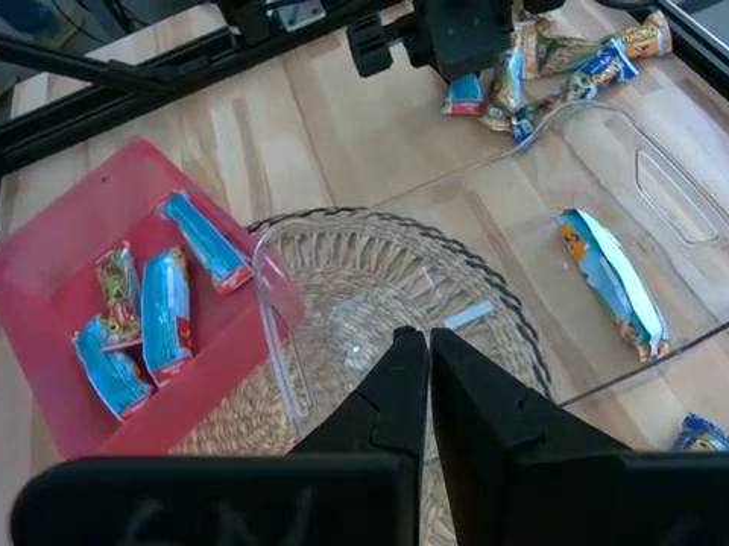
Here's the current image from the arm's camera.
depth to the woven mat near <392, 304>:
0.392 meters
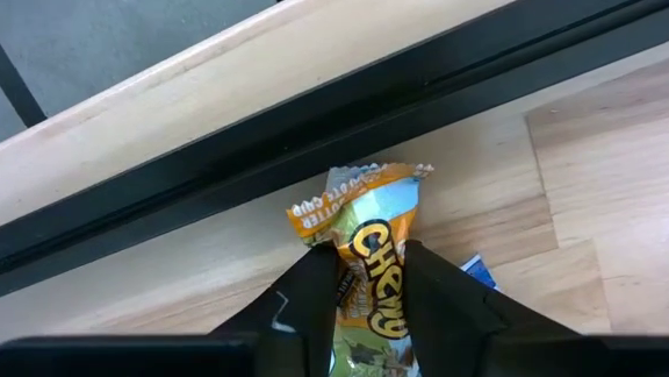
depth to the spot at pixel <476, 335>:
0.059 meters
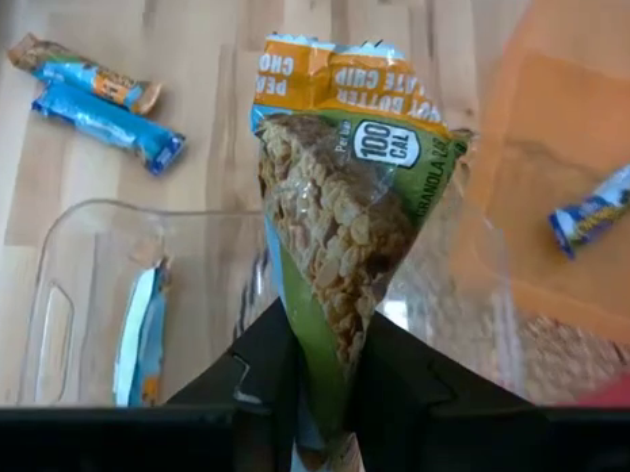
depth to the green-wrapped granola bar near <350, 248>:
0.077 meters
